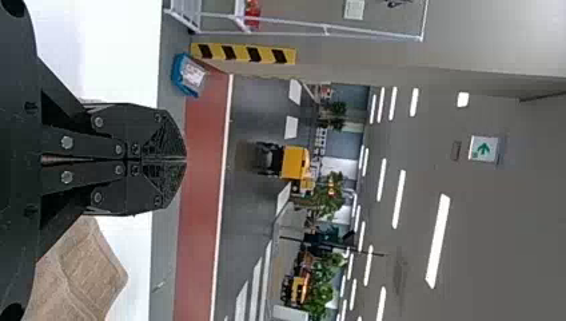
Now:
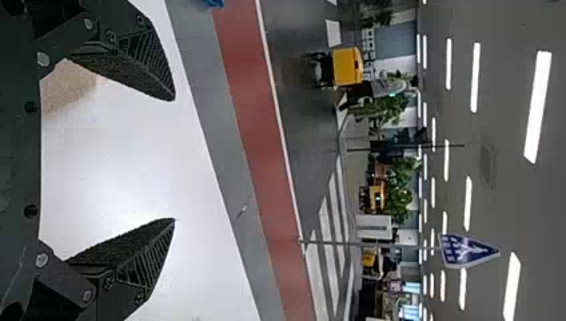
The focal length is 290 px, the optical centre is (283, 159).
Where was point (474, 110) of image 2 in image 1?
[395, 226]
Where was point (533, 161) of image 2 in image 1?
[432, 286]
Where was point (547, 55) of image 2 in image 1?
[447, 200]
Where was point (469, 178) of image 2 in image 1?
[384, 288]
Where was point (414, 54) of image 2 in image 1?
[357, 160]
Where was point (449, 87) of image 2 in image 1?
[378, 199]
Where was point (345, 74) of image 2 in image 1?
[291, 168]
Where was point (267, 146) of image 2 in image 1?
[202, 223]
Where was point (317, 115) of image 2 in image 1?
[258, 199]
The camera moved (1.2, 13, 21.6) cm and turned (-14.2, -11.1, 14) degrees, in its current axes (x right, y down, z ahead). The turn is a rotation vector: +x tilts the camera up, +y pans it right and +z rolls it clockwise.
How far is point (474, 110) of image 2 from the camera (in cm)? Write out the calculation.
In image 1: (395, 226)
Lens distortion: small
With the camera's turn undone = (395, 226) rotated by (14.2, 11.1, -14) degrees = (469, 118)
Shift in y = 118 - 110 = 8 px, too small to triangulate
Estimated depth ≈ 543.6 cm
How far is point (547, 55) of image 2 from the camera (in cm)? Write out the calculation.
In image 1: (447, 200)
Lens distortion: small
With the camera's turn undone = (447, 200) rotated by (14.2, 11.1, -14) degrees = (531, 74)
Shift in y = 74 - 55 = 19 px
Pixels from centre = 74 - 159 = -85 px
Depth = (focal length * move down - pixels from centre * move ahead) / shift = (290 * 13 - (-85) * 21.6) / 19 = (3770 - (-1836)) / 19 = 5606 / 19 = 295.1 cm
